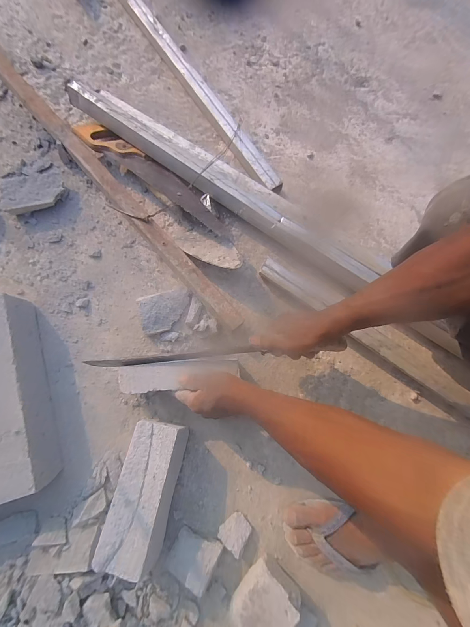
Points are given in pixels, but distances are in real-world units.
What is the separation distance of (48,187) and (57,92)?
0.289 meters

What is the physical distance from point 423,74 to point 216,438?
100.4 cm

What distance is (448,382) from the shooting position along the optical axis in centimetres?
48.5

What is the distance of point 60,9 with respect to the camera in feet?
2.280

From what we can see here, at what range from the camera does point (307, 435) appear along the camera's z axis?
0.962ft

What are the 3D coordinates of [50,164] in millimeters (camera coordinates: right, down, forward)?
(-421, -341, 602)

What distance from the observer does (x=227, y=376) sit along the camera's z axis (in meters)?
0.400

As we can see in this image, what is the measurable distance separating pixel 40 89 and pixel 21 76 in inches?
1.85

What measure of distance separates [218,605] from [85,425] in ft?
1.224

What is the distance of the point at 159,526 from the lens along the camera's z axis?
18.27 inches

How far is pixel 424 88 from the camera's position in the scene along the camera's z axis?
64.1 cm

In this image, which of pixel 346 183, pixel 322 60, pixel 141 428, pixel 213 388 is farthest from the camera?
pixel 322 60

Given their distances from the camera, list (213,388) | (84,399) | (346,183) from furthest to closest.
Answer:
(346,183) > (84,399) > (213,388)

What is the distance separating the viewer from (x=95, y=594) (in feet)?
1.436

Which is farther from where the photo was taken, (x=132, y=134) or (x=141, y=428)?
(x=132, y=134)

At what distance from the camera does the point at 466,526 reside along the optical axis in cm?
17.2

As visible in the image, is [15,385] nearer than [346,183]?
Yes

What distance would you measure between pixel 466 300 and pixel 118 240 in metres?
0.596

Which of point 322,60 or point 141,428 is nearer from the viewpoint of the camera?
point 141,428

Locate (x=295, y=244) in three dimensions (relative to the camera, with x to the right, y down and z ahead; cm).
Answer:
(12.4, -14.3, 53.8)

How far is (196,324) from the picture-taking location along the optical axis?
0.521m

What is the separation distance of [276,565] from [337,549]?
0.109 metres

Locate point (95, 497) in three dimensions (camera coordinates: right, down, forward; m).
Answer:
(-0.238, 0.313, 0.471)
